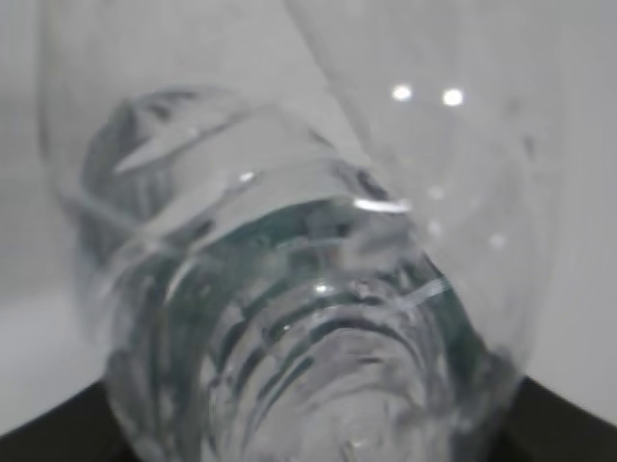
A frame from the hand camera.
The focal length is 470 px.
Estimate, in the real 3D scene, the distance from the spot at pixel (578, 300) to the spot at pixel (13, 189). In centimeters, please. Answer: The distance from the spot at pixel (578, 300) to the spot at pixel (13, 189) is 42.3 cm.
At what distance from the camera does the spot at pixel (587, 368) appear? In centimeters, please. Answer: The camera depth at the spot at pixel (587, 368) is 41.3 cm.
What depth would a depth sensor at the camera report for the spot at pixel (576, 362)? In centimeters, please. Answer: The spot at pixel (576, 362) has a depth from the camera of 41.9 cm.
